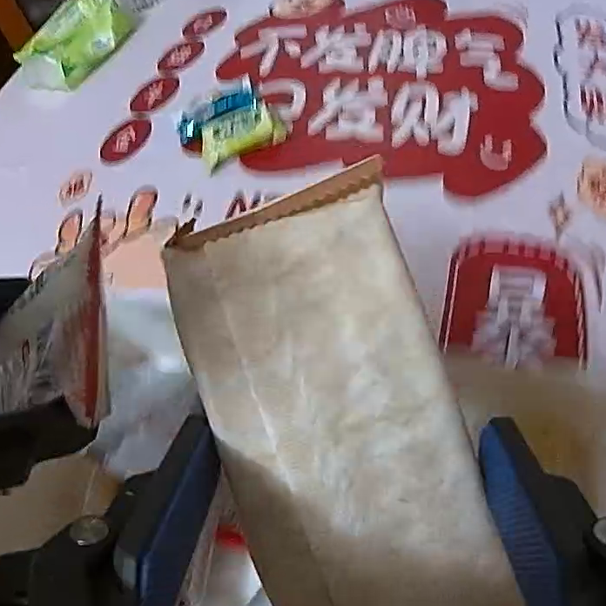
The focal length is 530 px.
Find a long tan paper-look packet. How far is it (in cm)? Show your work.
Location: (340, 411)
Edges: (223, 469), (454, 392)
Span in the image = sqrt((454 - 223)^2 + (469 - 392)^2) = 243 px
Real span ≈ 5.2 cm
Distance from the camera = focal length * real span / span in the image = 530 * 5.2 / 243 = 11.3 cm
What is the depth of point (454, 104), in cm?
43.4
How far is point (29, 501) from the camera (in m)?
0.250
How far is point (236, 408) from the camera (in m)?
0.109
